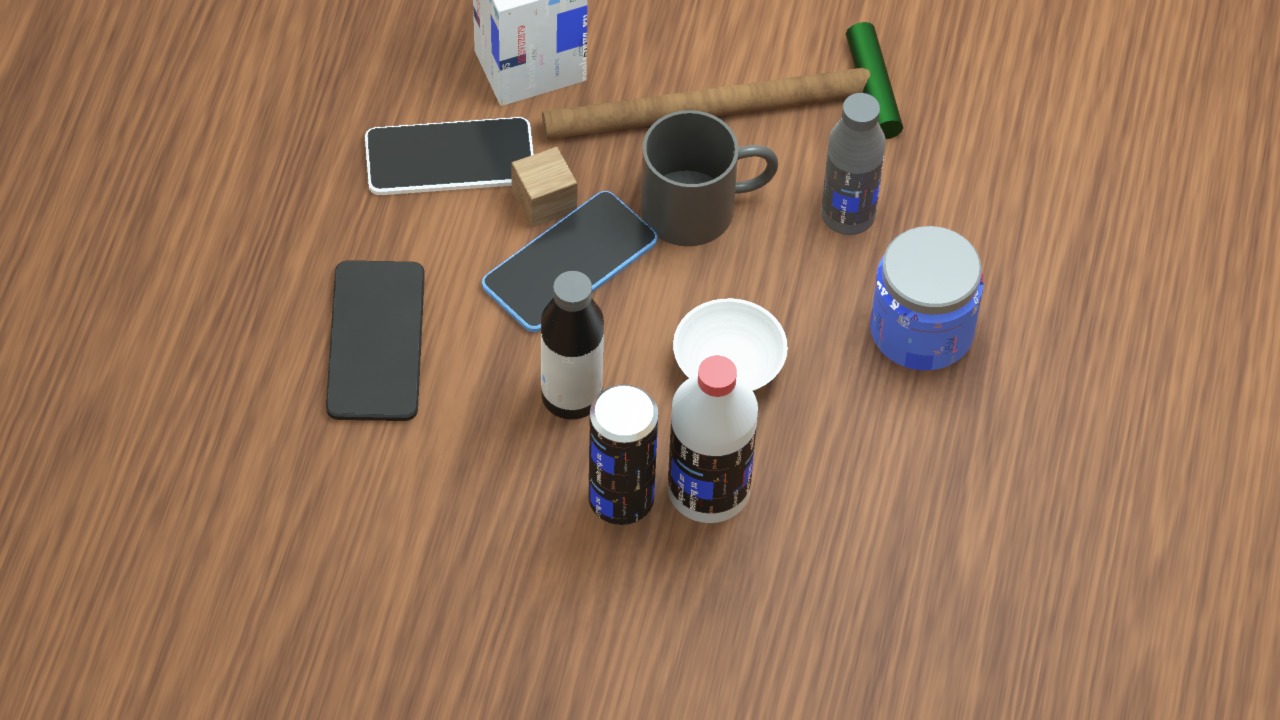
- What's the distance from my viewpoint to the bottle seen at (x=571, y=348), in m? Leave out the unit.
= 2.7
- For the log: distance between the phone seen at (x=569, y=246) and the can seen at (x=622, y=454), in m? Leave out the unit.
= 0.3
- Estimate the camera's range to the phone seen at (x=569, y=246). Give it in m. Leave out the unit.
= 2.9
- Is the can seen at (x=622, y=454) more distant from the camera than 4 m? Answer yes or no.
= no
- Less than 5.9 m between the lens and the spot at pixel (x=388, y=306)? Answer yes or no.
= yes
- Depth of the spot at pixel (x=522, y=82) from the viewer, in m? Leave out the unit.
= 3.0
